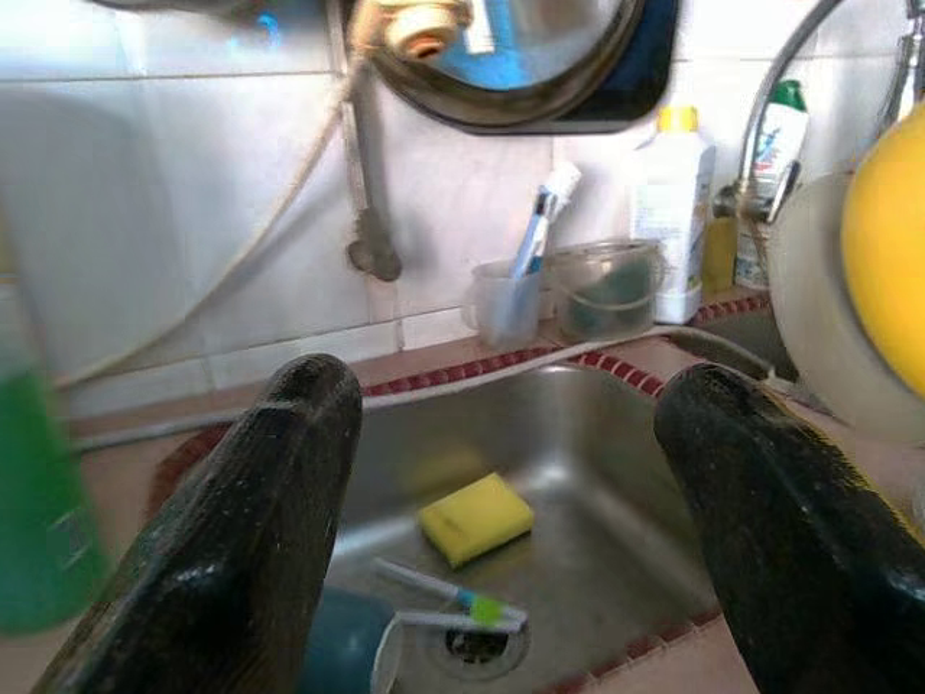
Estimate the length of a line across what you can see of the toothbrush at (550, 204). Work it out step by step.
Actual size ≈ 12.1 cm
Edge pixels: (517, 279), (569, 163)
Apparent size = √((569 − 517)² + (279 − 163)²) = 127 px
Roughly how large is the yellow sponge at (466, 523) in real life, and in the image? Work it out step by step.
Actual size ≈ 9.5 cm
Edge pixels: (432, 541), (519, 498)
Apparent size = √((519 − 432)² + (541 − 498)²) = 97 px
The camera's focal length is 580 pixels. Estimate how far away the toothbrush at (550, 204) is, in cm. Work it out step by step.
Distance = focal length × actual size / apparent size = 580 × 12.1 / 127 = 55.3 cm
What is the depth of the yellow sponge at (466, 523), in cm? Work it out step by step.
Distance = focal length × actual size / apparent size = 580 × 9.5 / 97 = 56.8 cm
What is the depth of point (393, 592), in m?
0.518
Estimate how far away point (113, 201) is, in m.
0.471
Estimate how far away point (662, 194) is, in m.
0.610
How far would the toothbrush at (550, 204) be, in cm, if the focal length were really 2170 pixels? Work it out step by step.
Distance = focal length × actual size / apparent size = 2170 × 12.1 / 127 = 206.7 cm
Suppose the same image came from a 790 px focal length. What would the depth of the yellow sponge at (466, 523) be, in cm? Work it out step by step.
Distance = focal length × actual size / apparent size = 790 × 9.5 / 97 = 77.4 cm
